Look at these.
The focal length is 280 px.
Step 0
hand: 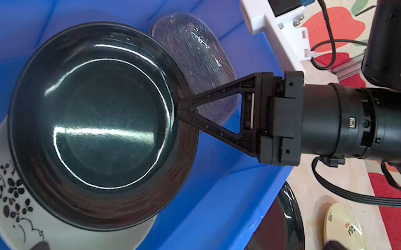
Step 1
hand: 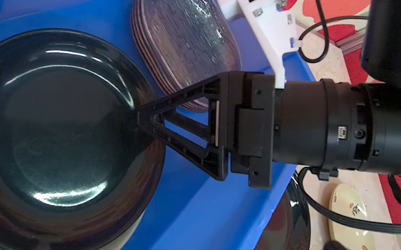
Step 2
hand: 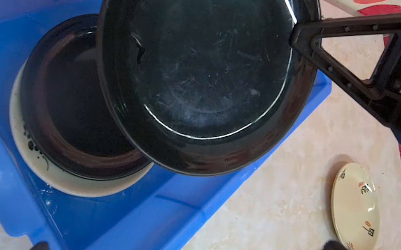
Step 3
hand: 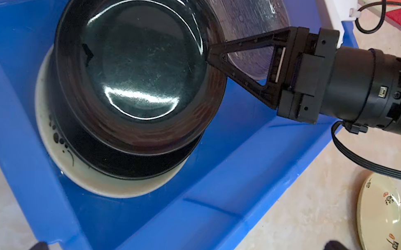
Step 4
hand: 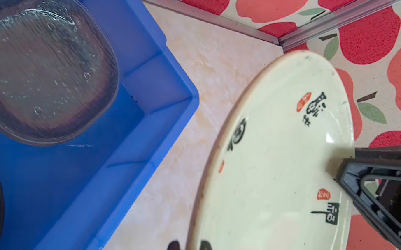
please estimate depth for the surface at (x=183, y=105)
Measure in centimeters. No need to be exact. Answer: 33cm.
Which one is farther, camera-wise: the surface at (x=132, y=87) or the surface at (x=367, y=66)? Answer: The surface at (x=367, y=66).
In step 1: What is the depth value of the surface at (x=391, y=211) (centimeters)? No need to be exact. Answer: 71cm.
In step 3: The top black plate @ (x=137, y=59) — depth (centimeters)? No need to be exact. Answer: 22cm.
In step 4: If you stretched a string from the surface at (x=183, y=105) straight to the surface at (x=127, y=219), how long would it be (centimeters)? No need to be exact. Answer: 15cm.
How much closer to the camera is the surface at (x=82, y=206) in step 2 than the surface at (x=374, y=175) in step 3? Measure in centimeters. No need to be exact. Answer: 24cm.
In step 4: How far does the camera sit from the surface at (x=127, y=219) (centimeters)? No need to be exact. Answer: 35cm.
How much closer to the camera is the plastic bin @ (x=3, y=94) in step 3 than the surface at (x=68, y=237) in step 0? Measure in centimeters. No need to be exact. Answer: 10cm.
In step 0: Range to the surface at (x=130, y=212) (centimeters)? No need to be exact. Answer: 22cm.
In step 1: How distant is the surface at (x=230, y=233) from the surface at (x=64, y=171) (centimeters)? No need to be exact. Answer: 13cm.
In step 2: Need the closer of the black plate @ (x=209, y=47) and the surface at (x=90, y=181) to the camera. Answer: The black plate @ (x=209, y=47).
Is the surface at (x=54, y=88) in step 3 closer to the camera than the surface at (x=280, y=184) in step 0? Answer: Yes.
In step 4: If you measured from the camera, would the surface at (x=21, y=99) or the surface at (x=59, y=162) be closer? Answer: The surface at (x=21, y=99).
